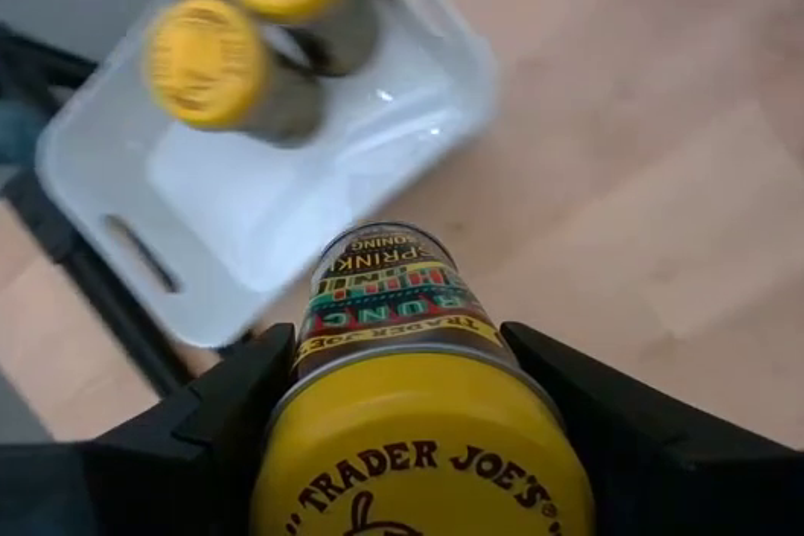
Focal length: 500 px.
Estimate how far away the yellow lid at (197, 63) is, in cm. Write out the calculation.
Physical size: about 4.7 cm
Opposite edges: (146, 63), (265, 63)
Apparent size = 265 - 146 = 119 px
Distance from the camera = focal length * physical size / apparent size = 500 * 4.7 / 119 = 19.7 cm
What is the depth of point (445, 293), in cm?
9.5
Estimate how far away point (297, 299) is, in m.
0.318
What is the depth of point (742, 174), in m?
0.261
